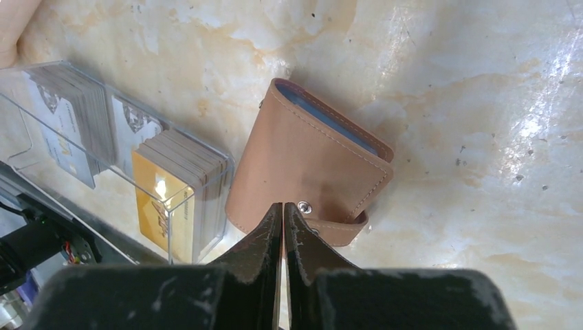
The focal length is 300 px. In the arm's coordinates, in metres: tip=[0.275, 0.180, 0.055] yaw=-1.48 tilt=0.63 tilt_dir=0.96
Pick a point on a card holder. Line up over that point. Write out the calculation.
Card holder: at (314, 164)
Going straight down, the gripper lands at: (301, 190)
Gap right in the picture ~ 0.008 m
Gap up in the picture ~ 0.018 m
Picture right, in the arm's axes = (cos(yaw), sin(yaw)) = (cos(-1.48), sin(-1.48)) = (0.091, -0.996)
Picture up, in the arm's axes = (-sin(yaw), cos(yaw)) = (0.996, 0.091)
Move = gap right * picture right + gap up * picture up = 0.008 * (0.091, -0.996) + 0.018 * (0.996, 0.091) = (0.019, -0.006) m
New position = tip + move = (0.275, 0.180) + (0.019, -0.006) = (0.294, 0.174) m
Length of the move = sqrt(0.019**2 + (-0.006)**2) = 0.01992 m
Already lined up (within 0.02 m)? 0.01992 < 0.02, so yes
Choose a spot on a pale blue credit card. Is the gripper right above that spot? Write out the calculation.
Pale blue credit card: at (288, 93)
Going straight down, the gripper lands at: (301, 190)
Gap right in the picture ~ -0.012 m
Gap up in the picture ~ 0.050 m
Picture right, in the arm's axes = (cos(yaw), sin(yaw)) = (cos(-1.48), sin(-1.48)) = (0.091, -0.996)
Picture up, in the arm's axes = (-sin(yaw), cos(yaw)) = (0.996, 0.091)
Move = gap right * picture right + gap up * picture up = -0.012 * (0.091, -0.996) + 0.050 * (0.996, 0.091) = (0.049, 0.017) m
New position = tip + move = (0.275, 0.180) + (0.049, 0.017) = (0.324, 0.197) m
Length of the move = sqrt(0.049**2 + 0.017**2) = 0.052 m
Lined up (within 0.02 m)? 0.052 >= 0.02, so no
